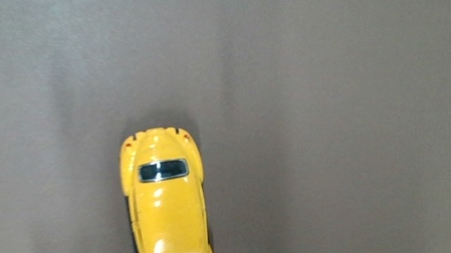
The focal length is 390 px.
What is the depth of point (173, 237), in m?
0.208
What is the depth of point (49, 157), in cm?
22.9
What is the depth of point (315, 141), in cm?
24.5
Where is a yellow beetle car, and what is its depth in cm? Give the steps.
Location: (162, 167)
Edge pixels: (130, 221), (205, 210)
Size in the image = sqrt((205 - 130)^2 + (221 - 210)^2) = 76 px
Actual size: about 4.1 cm
Depth = focal length * actual size / size in the image = 390 * 4.1 / 76 = 21.0 cm
